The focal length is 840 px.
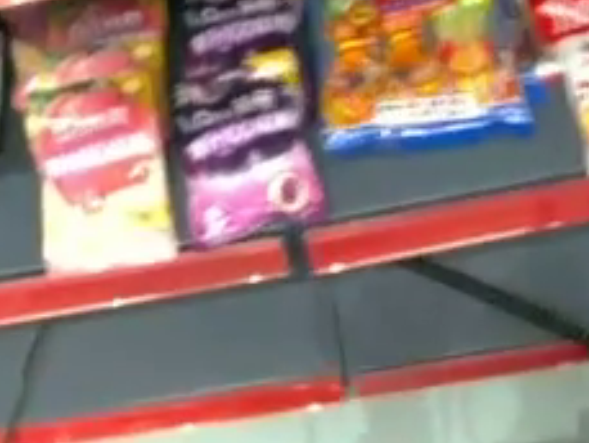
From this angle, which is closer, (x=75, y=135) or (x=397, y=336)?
(x=75, y=135)

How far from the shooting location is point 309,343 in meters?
1.03

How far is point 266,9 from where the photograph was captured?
2.373ft

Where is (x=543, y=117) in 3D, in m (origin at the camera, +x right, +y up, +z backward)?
(0.193, 0.081, -0.670)

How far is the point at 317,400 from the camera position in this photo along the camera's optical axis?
103.4 cm

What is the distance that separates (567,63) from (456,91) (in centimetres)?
8.7

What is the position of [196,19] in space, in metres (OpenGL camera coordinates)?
(-0.088, 0.179, -0.739)

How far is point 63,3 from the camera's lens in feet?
2.50

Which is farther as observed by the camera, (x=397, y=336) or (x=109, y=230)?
(x=397, y=336)

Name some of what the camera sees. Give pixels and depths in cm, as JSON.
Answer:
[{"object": "candy shelf", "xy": [186, 279], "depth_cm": 70.0}]

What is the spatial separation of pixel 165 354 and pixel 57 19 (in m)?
0.46

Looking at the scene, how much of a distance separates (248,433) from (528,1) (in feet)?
2.17

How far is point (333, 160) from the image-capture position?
2.230ft

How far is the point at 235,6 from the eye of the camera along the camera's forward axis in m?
0.73

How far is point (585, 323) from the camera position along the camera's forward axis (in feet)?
3.30

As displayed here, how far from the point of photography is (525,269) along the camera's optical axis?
1.03 metres

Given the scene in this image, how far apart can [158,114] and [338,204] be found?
0.17 meters
